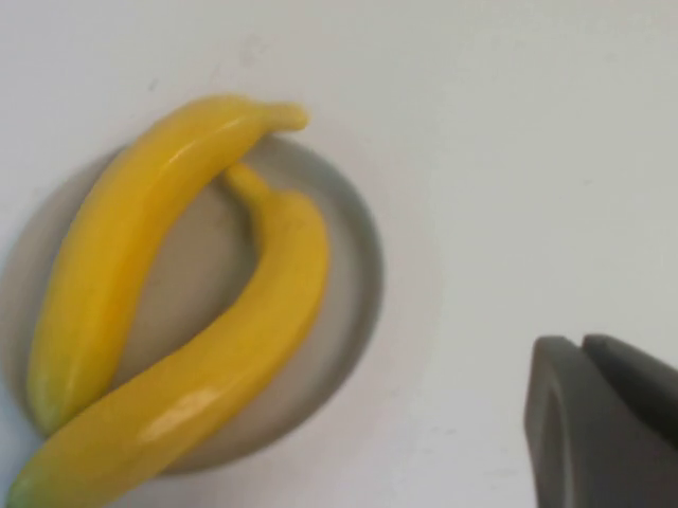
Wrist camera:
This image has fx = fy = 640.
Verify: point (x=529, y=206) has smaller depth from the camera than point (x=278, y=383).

no

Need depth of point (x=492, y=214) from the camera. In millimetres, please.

about 368 mm

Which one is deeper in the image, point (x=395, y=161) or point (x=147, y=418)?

point (x=395, y=161)

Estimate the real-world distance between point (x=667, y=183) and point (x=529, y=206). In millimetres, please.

about 87 mm

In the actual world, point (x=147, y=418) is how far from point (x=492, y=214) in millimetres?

about 218 mm

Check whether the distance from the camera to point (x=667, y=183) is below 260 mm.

no

